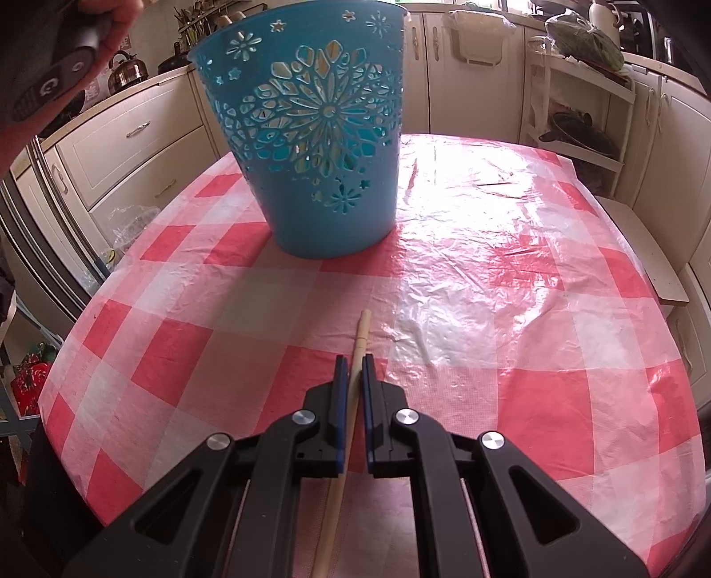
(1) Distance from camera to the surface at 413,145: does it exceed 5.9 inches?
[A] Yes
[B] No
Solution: [A] Yes
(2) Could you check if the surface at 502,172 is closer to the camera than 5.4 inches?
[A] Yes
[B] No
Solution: [B] No
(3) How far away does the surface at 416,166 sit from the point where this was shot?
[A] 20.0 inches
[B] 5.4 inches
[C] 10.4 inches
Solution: [C] 10.4 inches
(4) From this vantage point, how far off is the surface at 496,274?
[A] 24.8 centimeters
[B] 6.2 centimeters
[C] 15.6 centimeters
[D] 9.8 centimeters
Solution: [C] 15.6 centimeters
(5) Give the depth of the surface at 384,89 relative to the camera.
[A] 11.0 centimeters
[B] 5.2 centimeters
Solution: [A] 11.0 centimeters
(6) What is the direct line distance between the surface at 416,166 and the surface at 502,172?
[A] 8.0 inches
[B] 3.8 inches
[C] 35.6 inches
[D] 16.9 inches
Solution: [B] 3.8 inches
